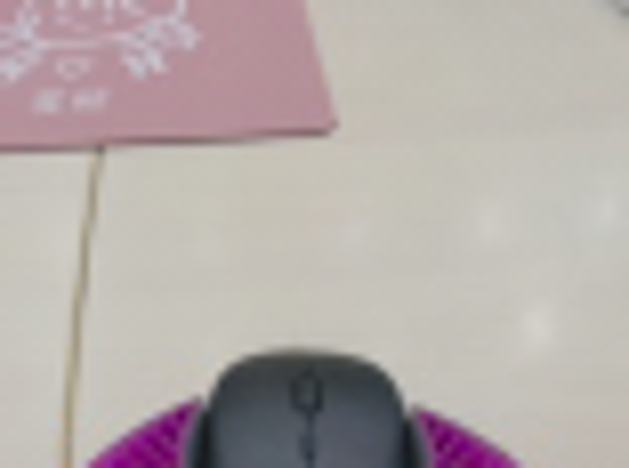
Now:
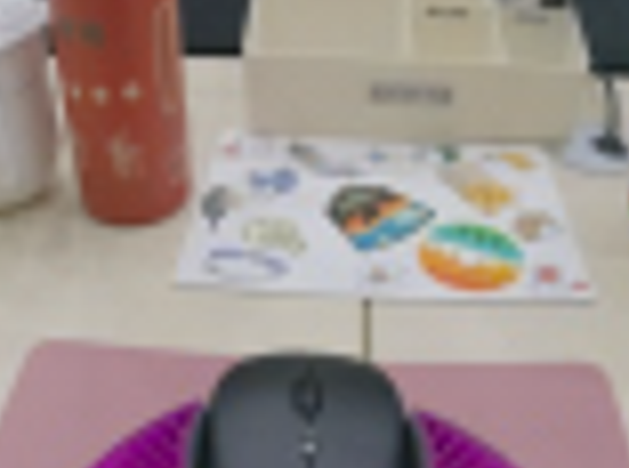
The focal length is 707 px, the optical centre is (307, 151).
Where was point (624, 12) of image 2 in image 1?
out of view
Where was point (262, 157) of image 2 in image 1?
out of view
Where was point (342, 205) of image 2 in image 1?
out of view
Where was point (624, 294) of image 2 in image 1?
out of view
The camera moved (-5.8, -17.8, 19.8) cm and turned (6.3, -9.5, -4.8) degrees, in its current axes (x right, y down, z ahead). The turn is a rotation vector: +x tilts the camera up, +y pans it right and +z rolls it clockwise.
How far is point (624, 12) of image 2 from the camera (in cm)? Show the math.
In image 1: out of view, so can't triangulate
Depth ≈ 219.6 cm
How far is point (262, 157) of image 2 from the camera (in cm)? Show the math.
In image 1: out of view, so can't triangulate
Depth ≈ 43.5 cm
